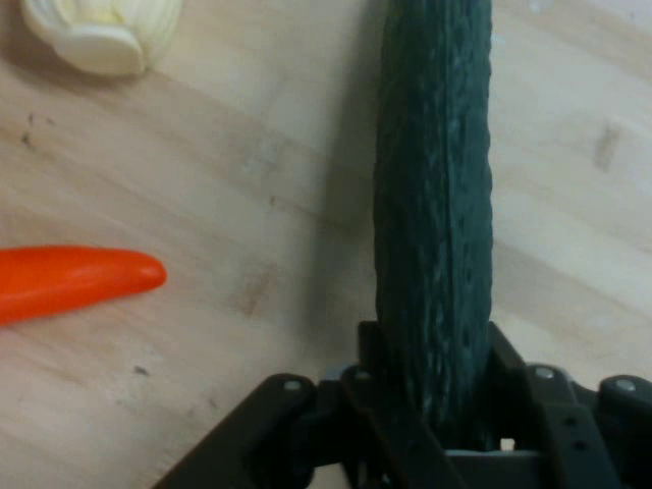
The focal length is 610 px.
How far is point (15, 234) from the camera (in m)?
0.223
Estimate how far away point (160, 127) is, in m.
0.236
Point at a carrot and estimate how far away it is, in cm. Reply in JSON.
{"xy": [71, 280], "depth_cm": 20.7}
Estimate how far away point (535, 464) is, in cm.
10.8
